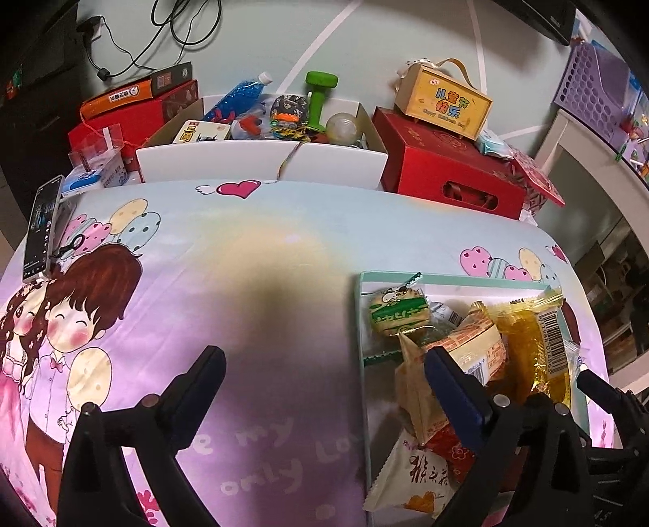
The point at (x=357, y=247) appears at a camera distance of 0.27 meters.
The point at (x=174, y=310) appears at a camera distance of 0.19 meters.
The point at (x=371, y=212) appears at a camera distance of 0.31 meters.
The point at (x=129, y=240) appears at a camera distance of 0.22 meters.
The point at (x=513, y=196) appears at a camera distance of 0.41 meters.
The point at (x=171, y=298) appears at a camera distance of 0.20 meters.
